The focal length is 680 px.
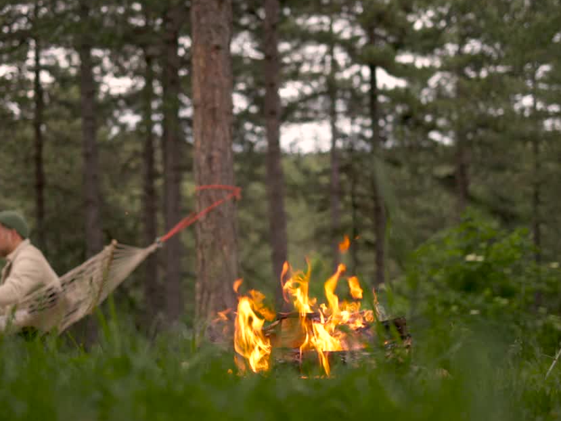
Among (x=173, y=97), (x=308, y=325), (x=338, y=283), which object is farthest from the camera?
(x=173, y=97)

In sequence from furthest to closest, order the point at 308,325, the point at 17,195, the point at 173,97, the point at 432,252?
the point at 17,195 > the point at 173,97 > the point at 432,252 > the point at 308,325

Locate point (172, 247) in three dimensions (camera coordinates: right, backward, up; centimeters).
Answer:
(-233, -1452, -79)

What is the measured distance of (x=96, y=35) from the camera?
1132 centimetres

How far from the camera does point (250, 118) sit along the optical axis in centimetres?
1649

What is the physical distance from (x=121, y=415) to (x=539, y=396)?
1.75 metres

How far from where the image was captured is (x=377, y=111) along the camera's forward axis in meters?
17.7

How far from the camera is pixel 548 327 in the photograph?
8.54 m

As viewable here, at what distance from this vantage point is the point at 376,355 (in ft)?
6.80

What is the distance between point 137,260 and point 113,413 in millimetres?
3459

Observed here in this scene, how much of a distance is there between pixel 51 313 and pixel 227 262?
2.40 metres

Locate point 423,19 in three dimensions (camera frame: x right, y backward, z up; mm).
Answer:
(3490, -16818, 4648)

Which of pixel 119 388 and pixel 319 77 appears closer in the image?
pixel 119 388

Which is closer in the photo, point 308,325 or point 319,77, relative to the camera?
point 308,325

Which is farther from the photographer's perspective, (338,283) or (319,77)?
(319,77)

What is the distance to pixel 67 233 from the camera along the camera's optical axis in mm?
17672

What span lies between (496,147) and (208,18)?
16.8m

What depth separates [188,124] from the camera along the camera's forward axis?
16.3 metres

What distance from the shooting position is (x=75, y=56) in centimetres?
1473

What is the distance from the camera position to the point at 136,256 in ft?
16.1

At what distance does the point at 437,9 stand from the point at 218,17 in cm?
1092

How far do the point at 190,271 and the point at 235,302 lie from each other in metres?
20.0

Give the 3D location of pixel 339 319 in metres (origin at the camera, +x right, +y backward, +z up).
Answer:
(0.27, -3.19, -0.51)
